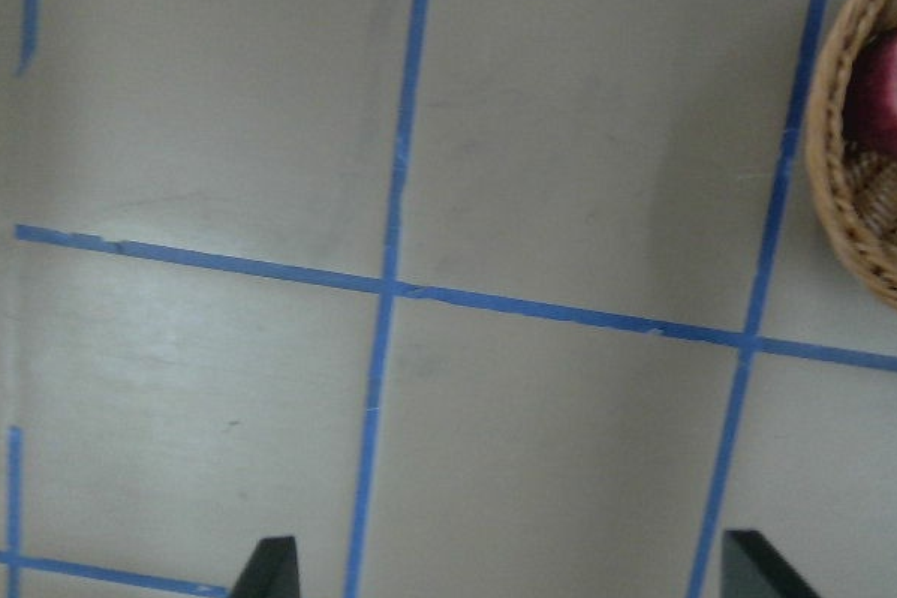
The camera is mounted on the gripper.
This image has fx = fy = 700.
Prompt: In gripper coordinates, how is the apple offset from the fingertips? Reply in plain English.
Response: The end effector reaches the apple with its fingertips after moving 9 in to the right, 6 in up and 10 in forward.

